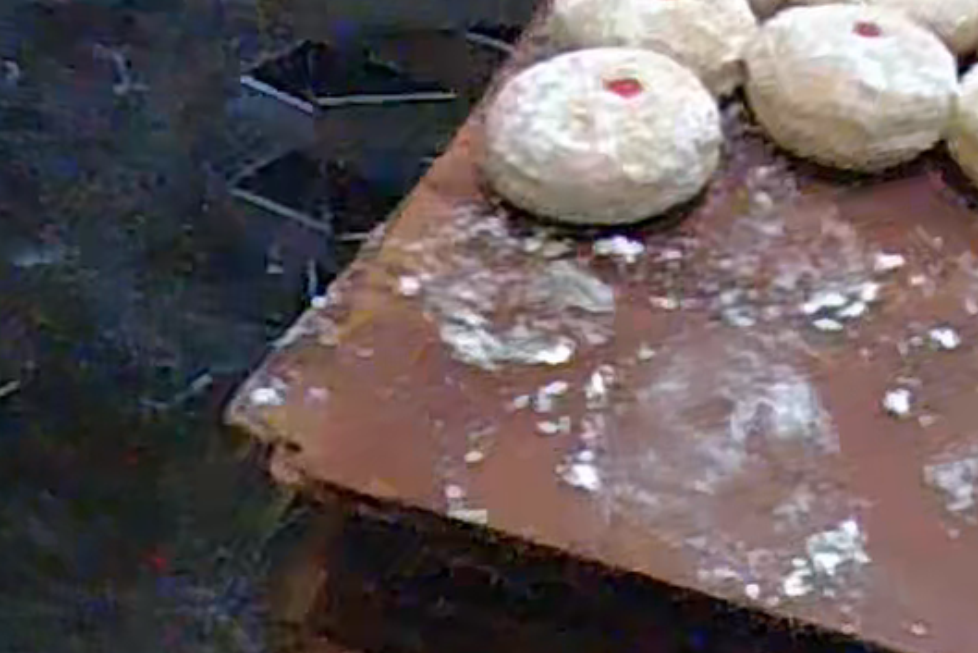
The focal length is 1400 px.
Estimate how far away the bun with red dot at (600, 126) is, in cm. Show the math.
Edges: (477, 139), (723, 139)
Real span ≈ 9.6 cm
Span in pixels = 723 − 477 = 246 px
Distance from the camera = focal length × real span ÷ span in pixels = 1400 × 9.6 ÷ 246 = 54.6 cm
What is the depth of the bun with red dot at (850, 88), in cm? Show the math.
Edges: (743, 86), (957, 86)
Real span ≈ 8.8 cm
Span in pixels = 957 − 743 = 214 px
Distance from the camera = focal length × real span ÷ span in pixels = 1400 × 8.8 ÷ 214 = 57.6 cm
